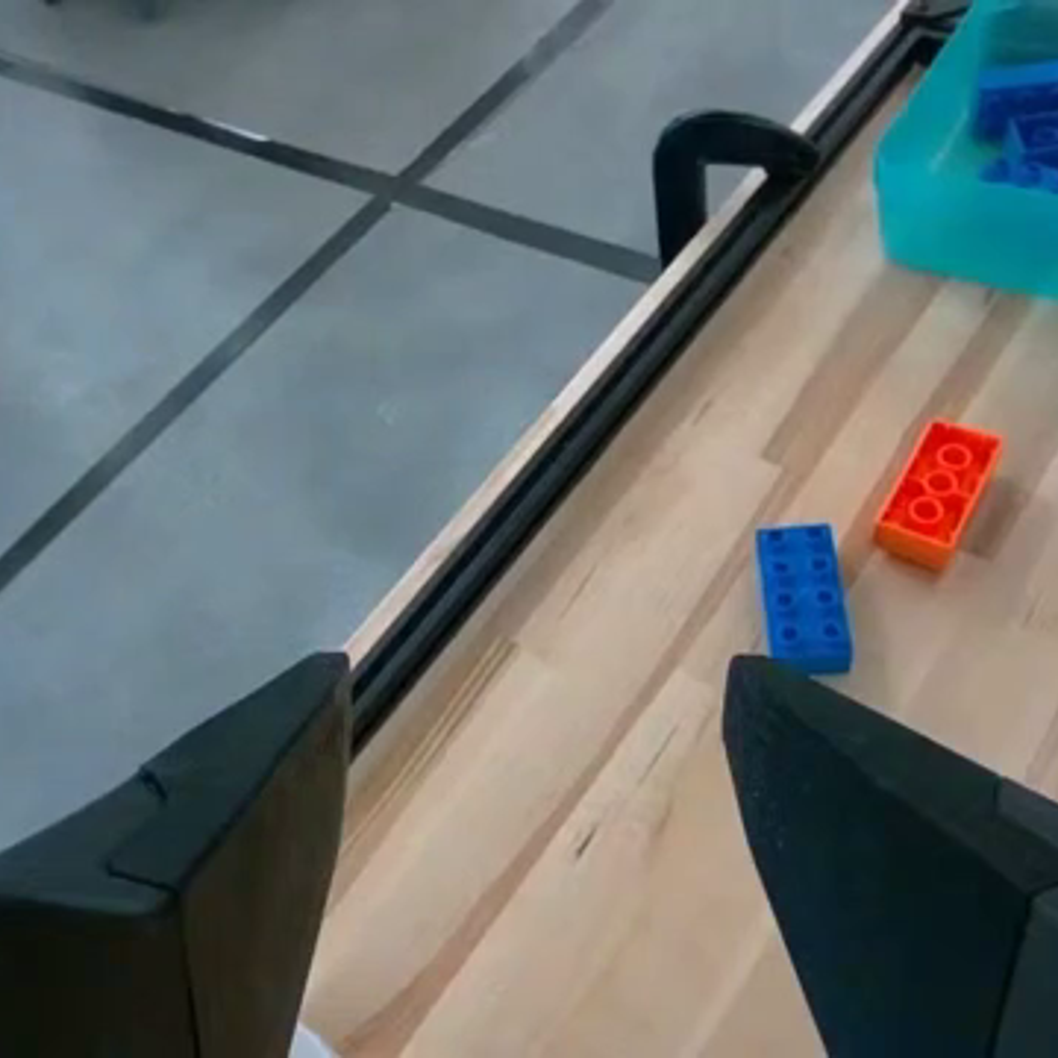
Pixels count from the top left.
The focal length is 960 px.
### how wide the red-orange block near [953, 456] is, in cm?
Approx. 3.2 centimeters.

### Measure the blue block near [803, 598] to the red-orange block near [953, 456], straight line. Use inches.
Approx. 3.8 inches.

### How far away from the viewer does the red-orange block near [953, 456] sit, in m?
Approx. 0.413 meters.

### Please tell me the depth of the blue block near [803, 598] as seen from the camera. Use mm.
Approx. 394 millimeters.

